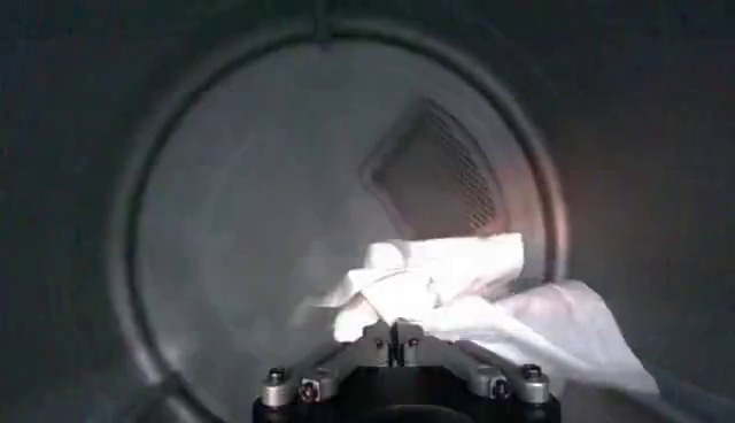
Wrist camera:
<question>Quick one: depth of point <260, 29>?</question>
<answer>About 0.461 meters.</answer>
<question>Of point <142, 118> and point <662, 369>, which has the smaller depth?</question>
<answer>Point <662, 369> is closer to the camera.</answer>
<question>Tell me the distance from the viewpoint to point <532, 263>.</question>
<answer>Around 0.547 meters.</answer>
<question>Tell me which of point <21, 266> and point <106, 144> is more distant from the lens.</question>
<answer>I think point <106, 144>.</answer>
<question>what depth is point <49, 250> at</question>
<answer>I'd say 0.410 meters.</answer>
